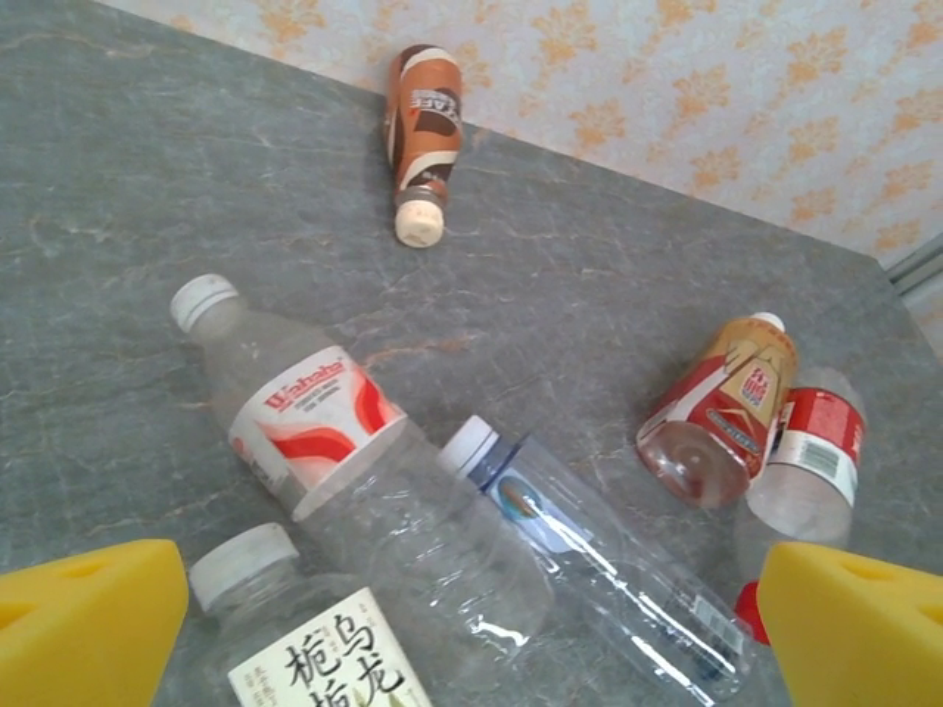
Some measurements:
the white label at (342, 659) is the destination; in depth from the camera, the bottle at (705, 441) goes closer
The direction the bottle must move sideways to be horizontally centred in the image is left.
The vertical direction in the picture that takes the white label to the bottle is up.
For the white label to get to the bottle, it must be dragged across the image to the right.
